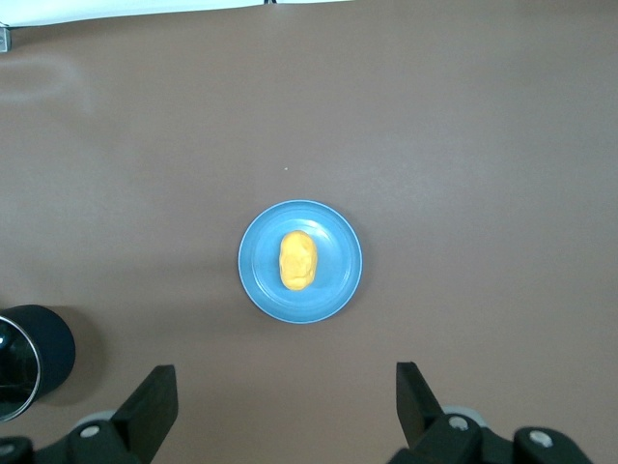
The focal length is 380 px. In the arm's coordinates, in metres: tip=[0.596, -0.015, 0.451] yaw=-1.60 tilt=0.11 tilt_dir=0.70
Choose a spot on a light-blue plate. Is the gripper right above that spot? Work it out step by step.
Light-blue plate: at (331, 290)
Where the gripper would land: (322, 260)
Error right in the image ≈ 0.013 m
Error up in the image ≈ -0.048 m
Image right, in the arm's axes = (cos(yaw), sin(yaw)) = (cos(-1.60), sin(-1.60)) = (-0.029, -1.000)
Image up, in the arm's axes = (-sin(yaw), cos(yaw)) = (1.000, -0.029)
Move = error right · image right + error up · image up = 0.013 · (-0.029, -1.000) + (-0.048) · (1.000, -0.029) = (-0.048, -0.012) m
New position = tip + move = (0.596, -0.015) + (-0.048, -0.012) = (0.548, -0.027) m
Length of the move = √((-0.048)² + (-0.012)²) = 0.049 m
Lined up (within 0.02 m)? 0.049 ≥ 0.02, so no
